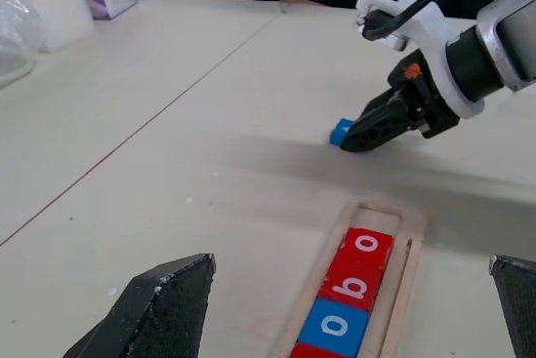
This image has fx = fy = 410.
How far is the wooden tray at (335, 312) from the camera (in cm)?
22.4
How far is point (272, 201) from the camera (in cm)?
29.2
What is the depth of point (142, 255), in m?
0.252
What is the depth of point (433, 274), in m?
0.251
